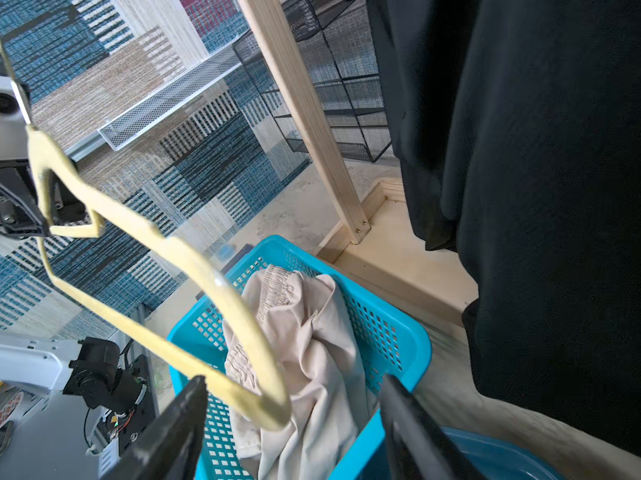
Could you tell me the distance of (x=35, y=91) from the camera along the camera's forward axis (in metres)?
0.517

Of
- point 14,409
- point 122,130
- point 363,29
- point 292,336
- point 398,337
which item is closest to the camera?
point 398,337

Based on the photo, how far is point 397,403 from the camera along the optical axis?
82 mm

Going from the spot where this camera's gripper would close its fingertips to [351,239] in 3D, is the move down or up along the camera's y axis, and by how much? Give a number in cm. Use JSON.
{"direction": "up", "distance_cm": 5.1}

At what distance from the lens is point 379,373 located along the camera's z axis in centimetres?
36.9

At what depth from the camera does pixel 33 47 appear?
0.500 metres

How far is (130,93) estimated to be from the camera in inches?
24.37

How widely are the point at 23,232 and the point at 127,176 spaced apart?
49.8cm

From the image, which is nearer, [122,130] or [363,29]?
[363,29]

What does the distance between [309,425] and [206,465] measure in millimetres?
124

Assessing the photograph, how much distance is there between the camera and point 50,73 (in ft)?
1.721

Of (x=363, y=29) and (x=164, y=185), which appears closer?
(x=363, y=29)

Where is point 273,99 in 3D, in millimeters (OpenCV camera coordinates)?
(-144, -397, 801)

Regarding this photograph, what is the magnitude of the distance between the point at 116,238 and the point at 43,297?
8.45 inches

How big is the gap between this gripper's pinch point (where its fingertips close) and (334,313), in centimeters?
23.8

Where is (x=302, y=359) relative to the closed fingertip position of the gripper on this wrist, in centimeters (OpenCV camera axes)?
(-1.4, 8.0, 22.2)

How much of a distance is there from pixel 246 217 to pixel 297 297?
0.625 m

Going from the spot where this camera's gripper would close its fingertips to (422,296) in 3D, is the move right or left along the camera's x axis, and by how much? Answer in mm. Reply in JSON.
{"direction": "right", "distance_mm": 157}

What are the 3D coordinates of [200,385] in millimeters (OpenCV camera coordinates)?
(-39, 44, 85)

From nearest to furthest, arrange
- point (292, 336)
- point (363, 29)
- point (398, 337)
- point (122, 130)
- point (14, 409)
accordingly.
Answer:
point (398, 337) < point (292, 336) < point (363, 29) < point (122, 130) < point (14, 409)

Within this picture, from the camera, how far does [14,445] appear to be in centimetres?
57.9

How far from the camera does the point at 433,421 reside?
0.075 meters

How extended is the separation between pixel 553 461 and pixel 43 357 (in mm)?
663

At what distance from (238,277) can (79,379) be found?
0.306 meters

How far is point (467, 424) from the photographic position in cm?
30.7

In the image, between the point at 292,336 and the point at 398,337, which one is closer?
the point at 398,337

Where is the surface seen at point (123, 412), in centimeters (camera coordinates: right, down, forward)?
(-38.6, 31.6, 49.4)
